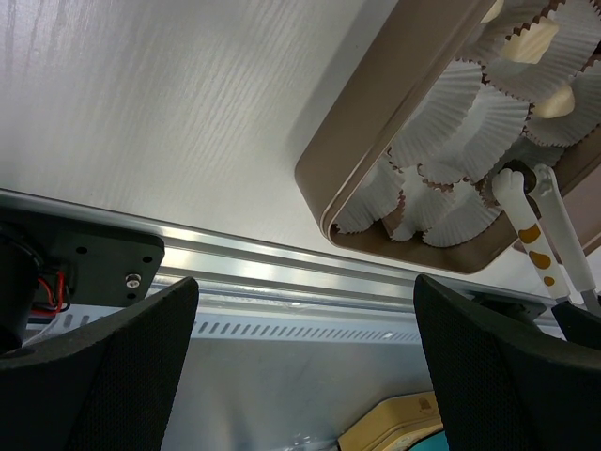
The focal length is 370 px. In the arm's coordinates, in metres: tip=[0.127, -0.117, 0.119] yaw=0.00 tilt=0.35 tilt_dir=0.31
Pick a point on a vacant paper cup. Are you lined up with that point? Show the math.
Vacant paper cup: pixel (441, 112)
Spot straight below the gripper: (243, 137)
Error right in the image ~ 0.124 m
Error up in the image ~ 0.007 m
Image right, in the arm's axes = (cos(yaw), sin(yaw)) = (cos(0.00), sin(0.00)) = (1.000, 0.000)
Image up, in the arm's axes = (-sin(yaw), cos(yaw)) = (0.000, 1.000)
Move = error right * image right + error up * image up = 0.124 * (1.000, 0.000) + 0.007 * (0.000, 1.000) = (0.124, 0.007) m
Target = tip + move = (0.127, -0.117) + (0.124, 0.007) = (0.251, -0.110) m
Length of the move = sqrt(0.124**2 + 0.007**2) = 0.124 m
Lined up (within 0.02 m)? 0.124 >= 0.02, so no
